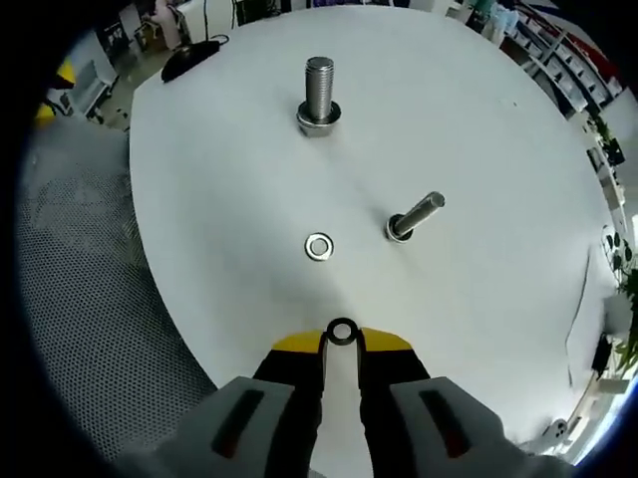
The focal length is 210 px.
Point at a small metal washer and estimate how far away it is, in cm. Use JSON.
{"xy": [317, 236], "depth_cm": 14.4}
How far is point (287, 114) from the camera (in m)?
0.170
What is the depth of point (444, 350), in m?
0.130
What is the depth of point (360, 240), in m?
0.146
